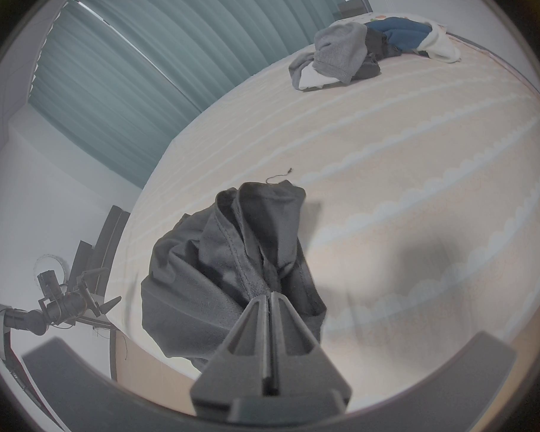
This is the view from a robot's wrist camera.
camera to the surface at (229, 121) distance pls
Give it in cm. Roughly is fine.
46 centimetres
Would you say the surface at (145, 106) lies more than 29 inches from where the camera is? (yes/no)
yes
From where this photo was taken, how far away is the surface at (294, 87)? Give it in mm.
340 millimetres
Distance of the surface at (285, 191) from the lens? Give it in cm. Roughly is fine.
15 centimetres
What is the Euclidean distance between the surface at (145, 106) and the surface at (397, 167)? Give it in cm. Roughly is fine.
201 centimetres
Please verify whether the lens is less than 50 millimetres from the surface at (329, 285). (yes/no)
no
